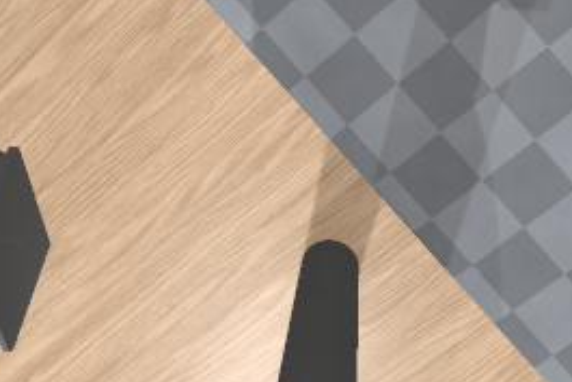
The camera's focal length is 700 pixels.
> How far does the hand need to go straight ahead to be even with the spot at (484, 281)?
18.9cm
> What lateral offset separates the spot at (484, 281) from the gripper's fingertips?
right 11.6cm
